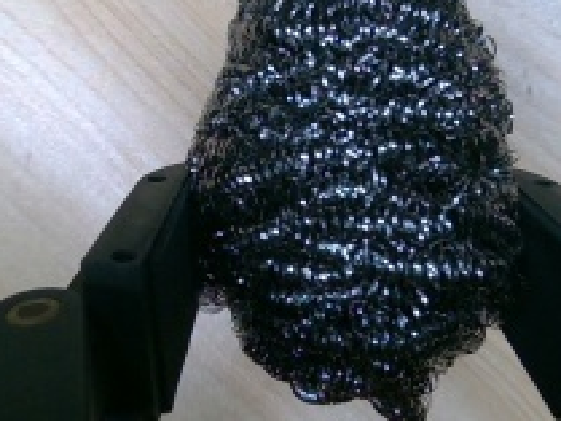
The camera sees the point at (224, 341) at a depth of 174 mm.
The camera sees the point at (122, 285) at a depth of 70 mm.
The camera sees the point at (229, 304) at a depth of 85 mm.
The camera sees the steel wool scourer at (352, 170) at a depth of 72 mm.
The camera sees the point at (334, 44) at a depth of 76 mm.
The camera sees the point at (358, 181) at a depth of 72 mm.
